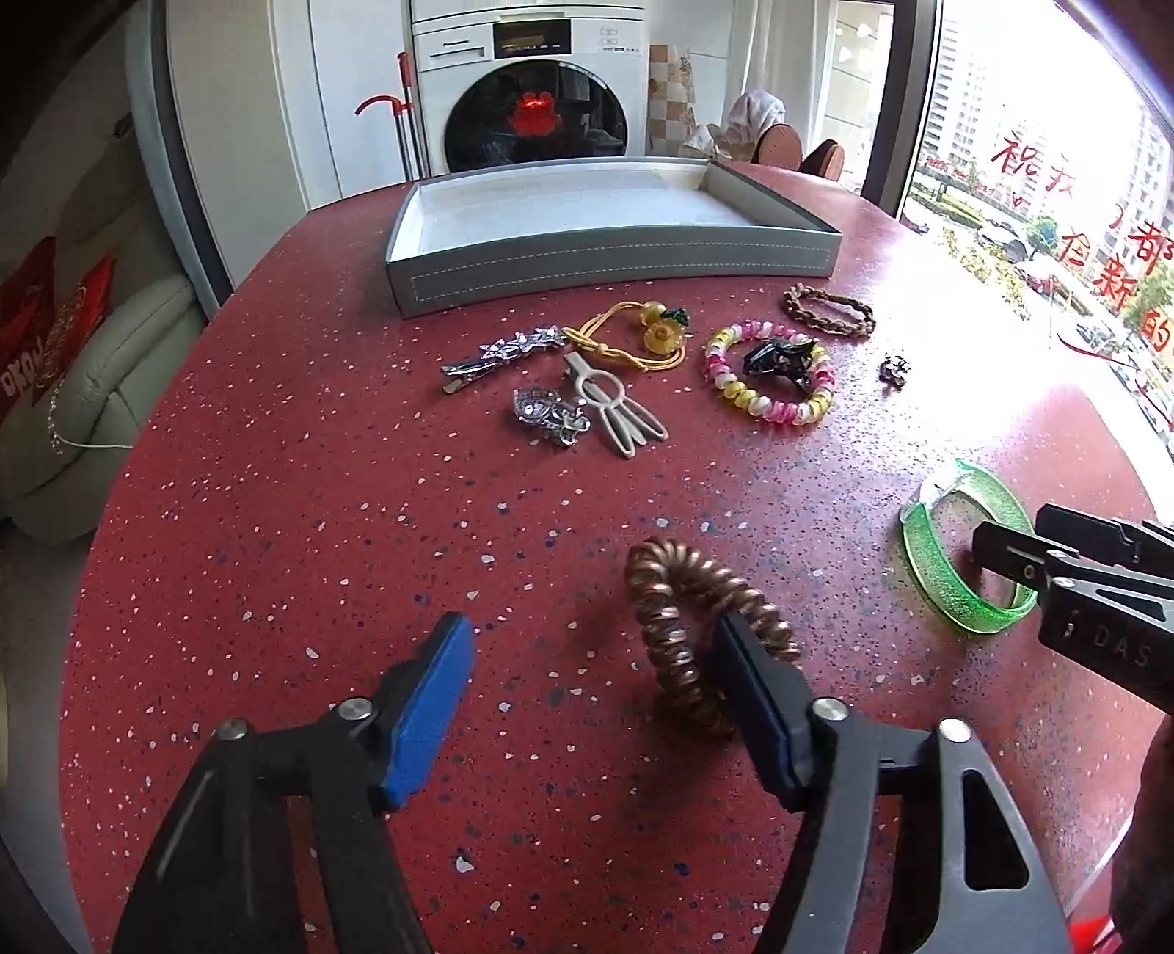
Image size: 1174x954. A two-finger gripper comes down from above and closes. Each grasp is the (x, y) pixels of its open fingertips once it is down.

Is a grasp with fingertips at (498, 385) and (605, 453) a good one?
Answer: Yes

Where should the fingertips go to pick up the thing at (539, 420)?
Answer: [[496, 404], [605, 431]]

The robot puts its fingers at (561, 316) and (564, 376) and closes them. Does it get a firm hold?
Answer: No

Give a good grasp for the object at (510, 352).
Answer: [[439, 370], [630, 347]]

